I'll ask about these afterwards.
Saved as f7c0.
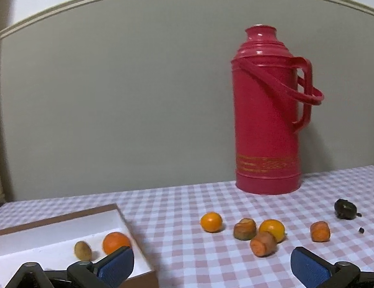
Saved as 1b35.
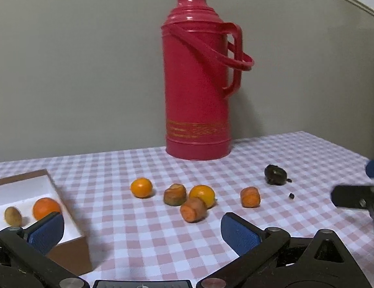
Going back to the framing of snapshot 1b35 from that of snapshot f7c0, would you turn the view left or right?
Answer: right
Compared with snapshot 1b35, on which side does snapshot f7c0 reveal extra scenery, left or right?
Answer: left
